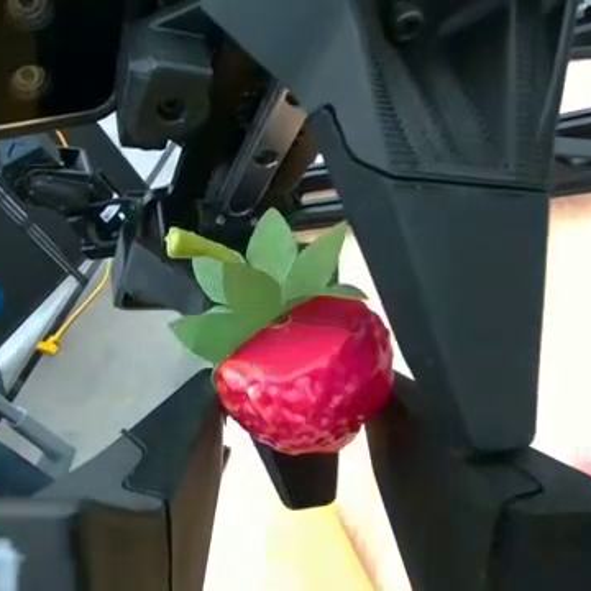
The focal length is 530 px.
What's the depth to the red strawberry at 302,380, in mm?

Approximately 86 millimetres.

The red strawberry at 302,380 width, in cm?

Approximately 2.9 centimetres.

